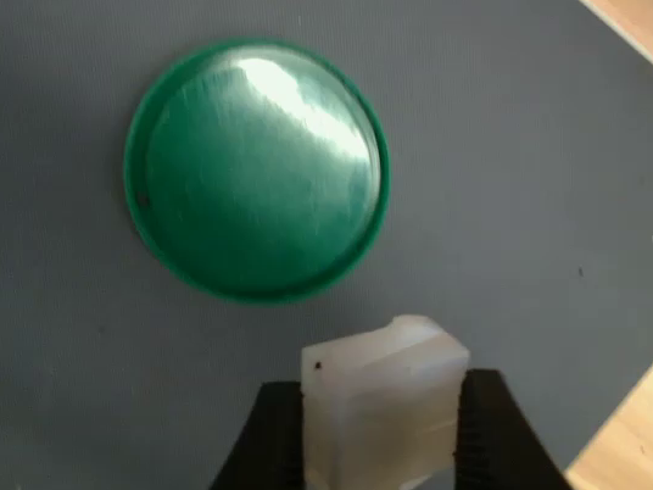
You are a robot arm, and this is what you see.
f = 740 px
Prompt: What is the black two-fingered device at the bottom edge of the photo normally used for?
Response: It is normally used for grasping and holding objects so that they can be moved.

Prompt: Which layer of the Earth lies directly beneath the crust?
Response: The mantle lies directly beneath the Earth's crust.

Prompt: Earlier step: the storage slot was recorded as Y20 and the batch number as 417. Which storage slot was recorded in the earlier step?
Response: The storage slot was recorded as Y20.

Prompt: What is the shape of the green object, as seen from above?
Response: The green object is circular.

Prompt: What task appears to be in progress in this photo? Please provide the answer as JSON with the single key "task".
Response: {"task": "moving a white block held in the gripper near a green lid-like object"}

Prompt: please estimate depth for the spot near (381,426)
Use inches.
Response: 4.7 in

